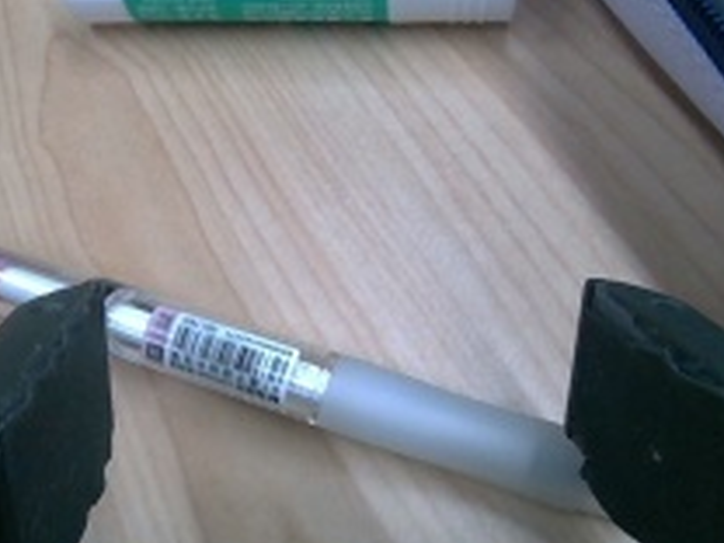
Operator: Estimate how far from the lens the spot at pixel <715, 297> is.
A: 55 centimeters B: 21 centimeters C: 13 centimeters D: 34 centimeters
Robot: C
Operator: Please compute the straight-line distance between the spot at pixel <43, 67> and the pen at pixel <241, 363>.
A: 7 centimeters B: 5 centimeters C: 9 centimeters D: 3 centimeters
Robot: C
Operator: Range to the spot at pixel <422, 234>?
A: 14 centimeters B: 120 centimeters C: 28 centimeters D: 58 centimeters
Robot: A
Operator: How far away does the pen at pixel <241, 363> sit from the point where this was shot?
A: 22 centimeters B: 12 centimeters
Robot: B
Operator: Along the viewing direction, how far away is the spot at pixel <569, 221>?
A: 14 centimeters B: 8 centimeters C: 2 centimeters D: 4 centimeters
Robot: A
